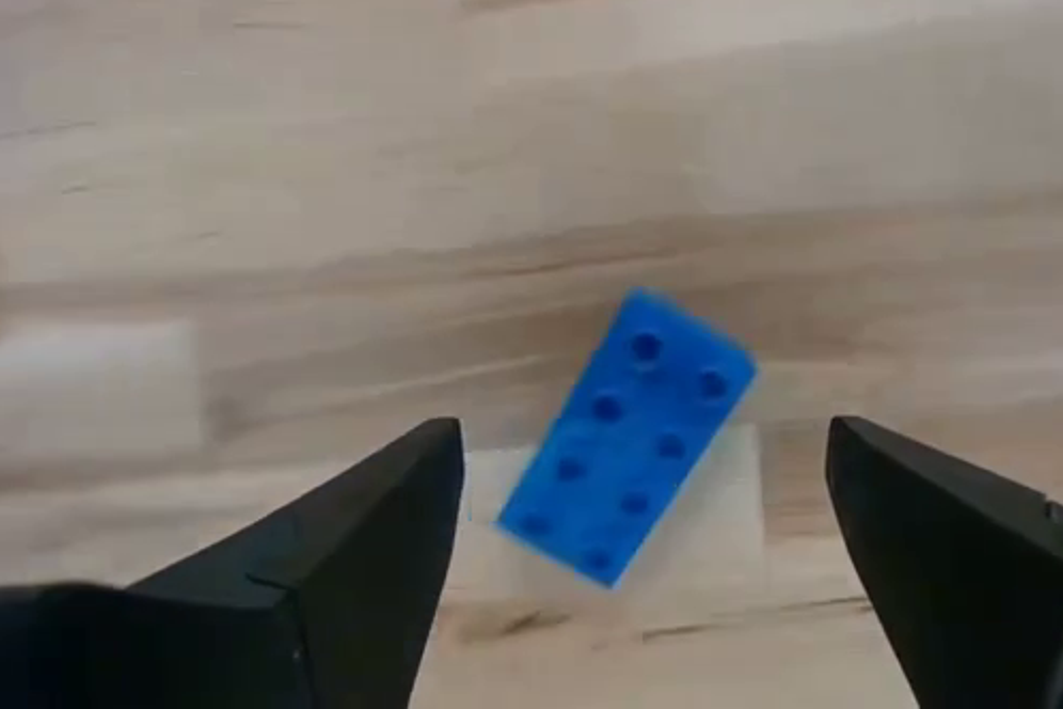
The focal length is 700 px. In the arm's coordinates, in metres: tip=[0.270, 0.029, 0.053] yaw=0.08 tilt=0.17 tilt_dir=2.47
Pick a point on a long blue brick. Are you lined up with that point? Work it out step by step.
Long blue brick: at (626, 436)
Where the gripper would land: (664, 351)
Error right in the image ≈ -0.009 m
Error up in the image ≈ -0.019 m
Image right, in the arm's axes = (cos(yaw), sin(yaw)) = (cos(0.08), sin(0.08)) = (0.997, 0.080)
Image up, in the arm's axes = (-sin(yaw), cos(yaw)) = (-0.080, 0.997)
Move = error right × image right + error up × image up = -0.009 × (0.997, 0.080) + (-0.019) × (-0.080, 0.997) = (-0.007, -0.020) m
New position = tip + move = (0.270, 0.029) + (-0.007, -0.020) = (0.263, 0.009) m
Distance to move = √((-0.007)² + (-0.020)²) = 0.021 m
Lined up (within 0.02 m)? 0.021 ≥ 0.02, so no
